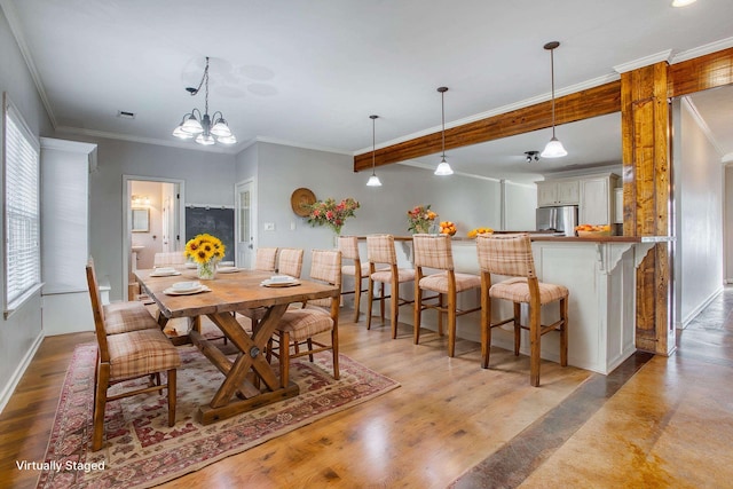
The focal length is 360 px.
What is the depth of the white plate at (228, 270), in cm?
329.9
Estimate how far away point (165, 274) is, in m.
2.97
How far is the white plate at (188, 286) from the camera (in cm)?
224.2
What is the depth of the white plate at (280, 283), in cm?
237.9
